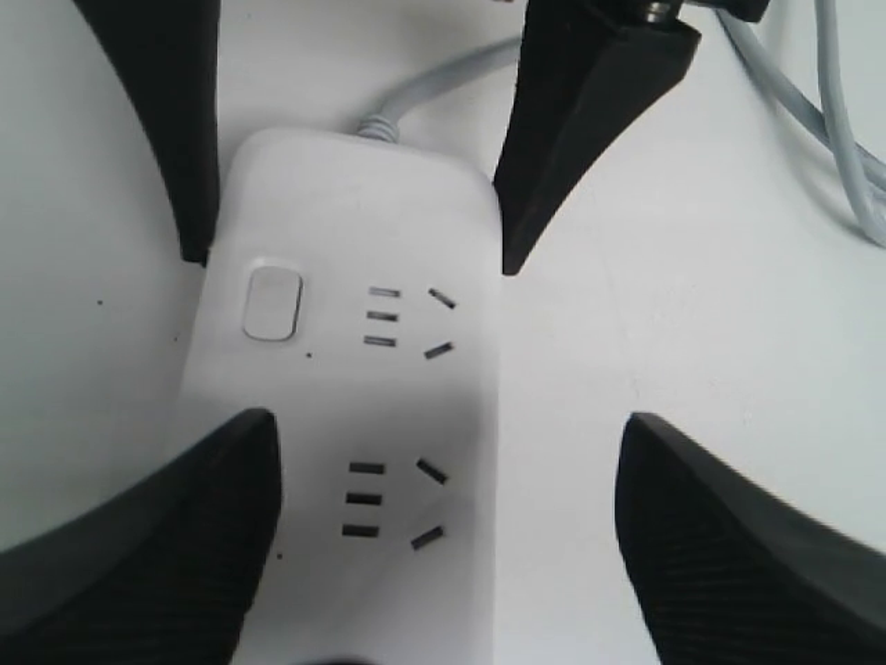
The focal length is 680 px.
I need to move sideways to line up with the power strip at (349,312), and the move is 2.2 cm left.
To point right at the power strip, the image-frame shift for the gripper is up.
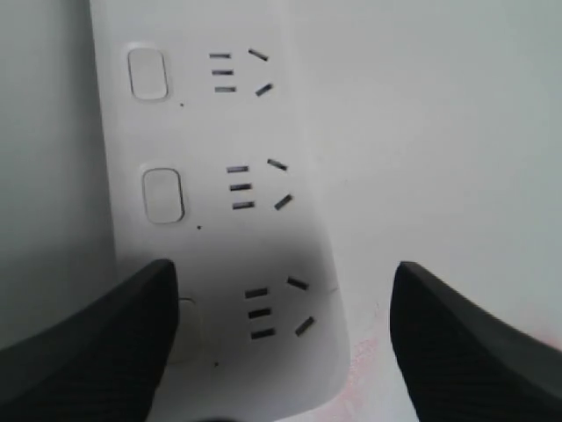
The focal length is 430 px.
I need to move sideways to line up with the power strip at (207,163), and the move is 2.5 cm left.
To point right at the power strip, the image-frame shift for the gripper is up.
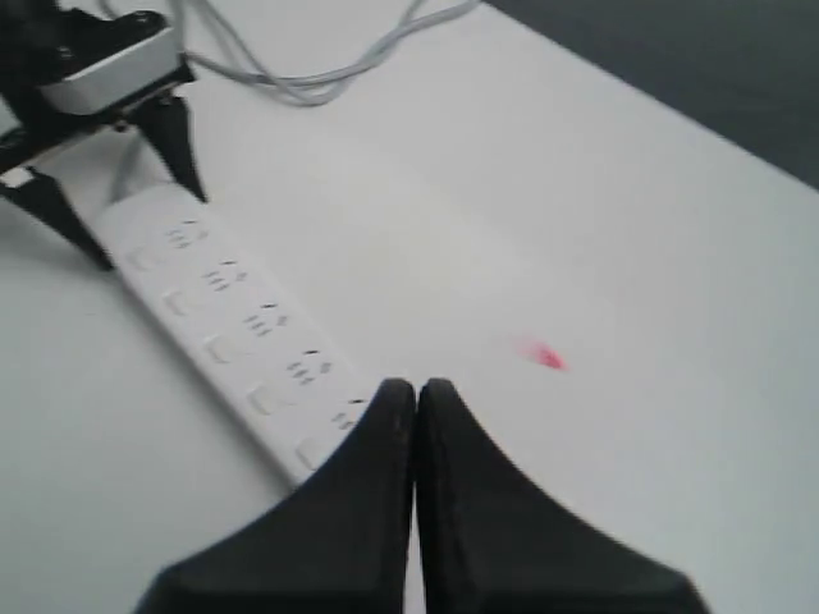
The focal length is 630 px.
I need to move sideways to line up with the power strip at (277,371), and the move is 7.8 cm left.
